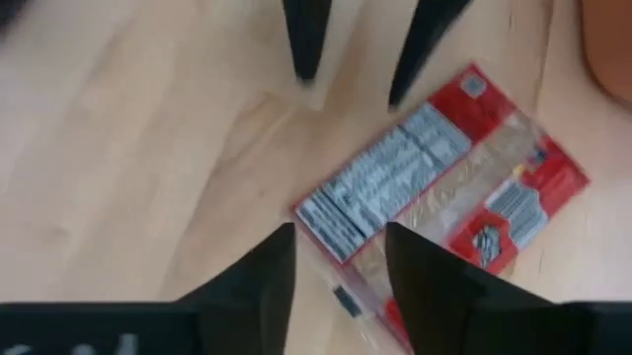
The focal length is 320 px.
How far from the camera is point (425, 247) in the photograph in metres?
0.085

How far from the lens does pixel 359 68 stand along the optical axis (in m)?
0.211

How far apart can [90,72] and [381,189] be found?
7.36 inches

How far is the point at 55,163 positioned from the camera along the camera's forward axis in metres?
0.174

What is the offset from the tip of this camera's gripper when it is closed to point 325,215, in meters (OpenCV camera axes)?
(-0.004, 0.002, 0.071)

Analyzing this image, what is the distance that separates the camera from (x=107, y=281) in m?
0.162

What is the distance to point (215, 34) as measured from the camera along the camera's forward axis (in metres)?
0.206

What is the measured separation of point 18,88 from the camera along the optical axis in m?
0.183

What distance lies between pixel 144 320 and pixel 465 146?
20.7 cm

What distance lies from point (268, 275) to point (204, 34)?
0.618 feet

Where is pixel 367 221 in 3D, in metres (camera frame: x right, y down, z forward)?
(0.031, 0.024, 0.181)

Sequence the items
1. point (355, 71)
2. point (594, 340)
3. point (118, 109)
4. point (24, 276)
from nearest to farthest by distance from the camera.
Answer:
point (594, 340), point (24, 276), point (118, 109), point (355, 71)

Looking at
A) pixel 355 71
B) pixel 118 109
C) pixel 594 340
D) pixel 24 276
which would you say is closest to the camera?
pixel 594 340

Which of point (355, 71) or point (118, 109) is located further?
point (355, 71)

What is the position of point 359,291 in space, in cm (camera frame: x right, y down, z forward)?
(2.5, 6.1, 17.5)

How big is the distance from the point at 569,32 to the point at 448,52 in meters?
0.103

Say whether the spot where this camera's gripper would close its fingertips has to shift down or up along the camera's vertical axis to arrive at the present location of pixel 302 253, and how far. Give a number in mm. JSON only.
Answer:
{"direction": "down", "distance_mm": 23}

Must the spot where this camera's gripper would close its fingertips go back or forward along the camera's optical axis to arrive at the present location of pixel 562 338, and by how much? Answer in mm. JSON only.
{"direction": "back", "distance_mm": 69}

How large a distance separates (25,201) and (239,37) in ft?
0.499

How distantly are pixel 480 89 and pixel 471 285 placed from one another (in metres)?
0.190

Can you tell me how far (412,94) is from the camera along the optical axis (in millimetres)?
210

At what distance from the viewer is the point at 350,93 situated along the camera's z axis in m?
0.206

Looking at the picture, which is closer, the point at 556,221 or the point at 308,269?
the point at 308,269

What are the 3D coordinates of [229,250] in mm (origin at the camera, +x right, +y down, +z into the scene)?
(-45, 39, 173)

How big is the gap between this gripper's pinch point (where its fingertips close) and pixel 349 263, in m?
0.074

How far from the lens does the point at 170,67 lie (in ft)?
0.645

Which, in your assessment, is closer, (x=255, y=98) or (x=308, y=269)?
(x=308, y=269)
